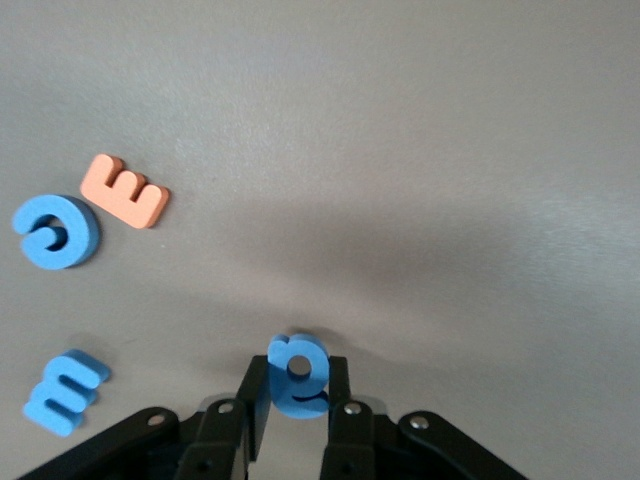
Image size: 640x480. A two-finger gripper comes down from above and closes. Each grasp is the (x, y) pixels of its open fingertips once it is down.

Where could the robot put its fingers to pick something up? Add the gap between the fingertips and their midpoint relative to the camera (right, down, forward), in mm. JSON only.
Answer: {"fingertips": [[45, 146], [207, 239]], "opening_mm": 79, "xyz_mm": [-84, -22, 166]}

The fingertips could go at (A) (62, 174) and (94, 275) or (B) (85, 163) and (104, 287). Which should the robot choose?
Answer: A

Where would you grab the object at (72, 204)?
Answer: [[46, 168], [75, 291]]

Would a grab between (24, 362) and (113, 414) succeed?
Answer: Yes

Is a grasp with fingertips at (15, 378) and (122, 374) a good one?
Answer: Yes

